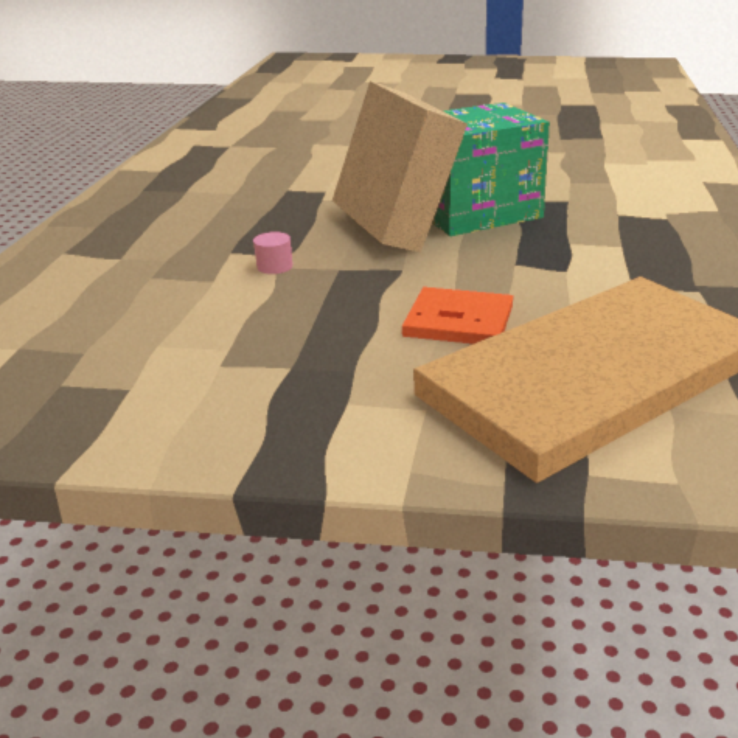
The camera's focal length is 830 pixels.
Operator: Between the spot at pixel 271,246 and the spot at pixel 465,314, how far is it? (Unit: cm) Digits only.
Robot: 18.4
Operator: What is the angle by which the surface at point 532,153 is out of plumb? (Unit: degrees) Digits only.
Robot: 0
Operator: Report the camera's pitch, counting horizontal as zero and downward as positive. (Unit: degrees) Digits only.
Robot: 31
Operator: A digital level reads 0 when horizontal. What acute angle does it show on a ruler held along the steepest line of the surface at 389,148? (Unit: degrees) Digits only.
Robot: 67
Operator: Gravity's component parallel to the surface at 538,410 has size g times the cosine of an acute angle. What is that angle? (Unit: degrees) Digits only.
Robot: 90
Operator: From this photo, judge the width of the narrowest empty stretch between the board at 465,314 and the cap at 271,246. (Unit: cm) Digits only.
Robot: 12.6
